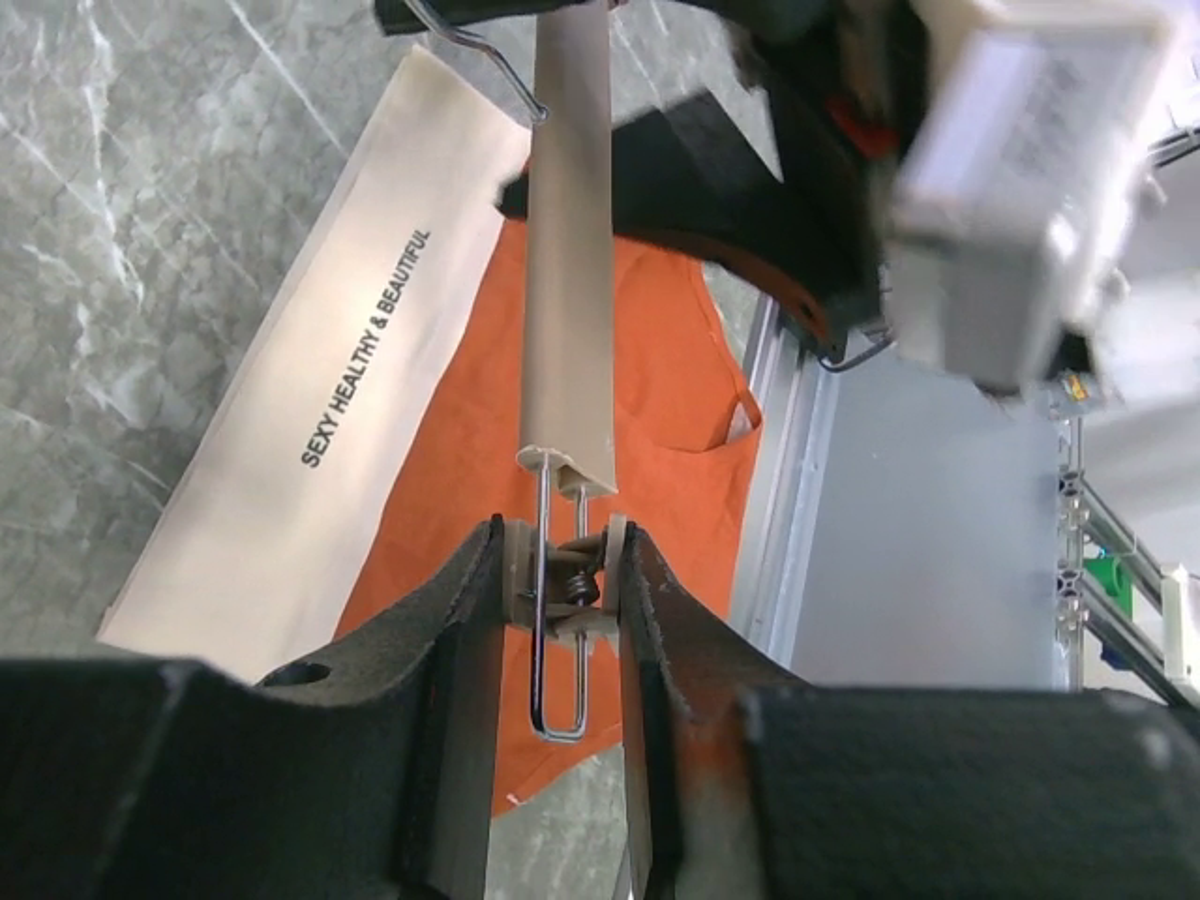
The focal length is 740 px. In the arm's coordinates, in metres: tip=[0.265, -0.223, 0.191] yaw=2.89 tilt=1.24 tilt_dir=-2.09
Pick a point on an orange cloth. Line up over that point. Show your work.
Orange cloth: pixel (681, 385)
Going straight down, the gripper lands at: (568, 541)
Error right in the picture: about 0.205 m
Error up in the picture: about 0.134 m
Picture right, in the arm's axes = (cos(yaw), sin(yaw)) = (cos(2.89), sin(2.89)) = (-0.969, 0.249)
Picture up, in the arm's axes = (-sin(yaw), cos(yaw)) = (-0.249, -0.969)
Move = error right * picture right + error up * picture up = 0.205 * (-0.969, 0.249) + 0.134 * (-0.249, -0.969) = (-0.232, -0.079) m
New position = tip + move = (0.265, -0.223) + (-0.232, -0.079) = (0.033, -0.302) m
Length of the move = sqrt((-0.232)^2 + (-0.079)^2) = 0.245 m
Lined up before the move (within 0.02 m)? 0.245 >= 0.02, so no
